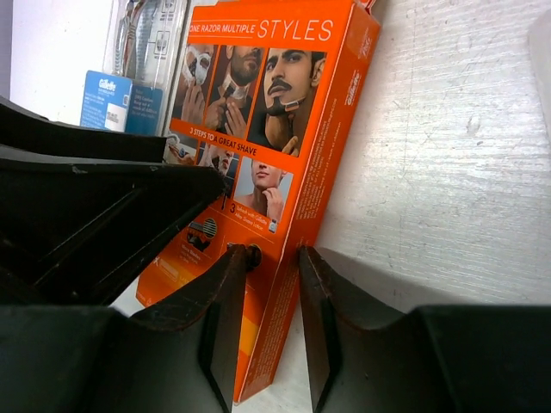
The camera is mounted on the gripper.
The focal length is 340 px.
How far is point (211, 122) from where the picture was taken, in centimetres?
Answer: 16.8
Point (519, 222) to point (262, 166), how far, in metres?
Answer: 0.094
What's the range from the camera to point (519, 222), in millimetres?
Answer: 106
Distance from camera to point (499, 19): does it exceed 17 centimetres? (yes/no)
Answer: no
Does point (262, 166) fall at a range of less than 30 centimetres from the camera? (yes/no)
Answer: yes
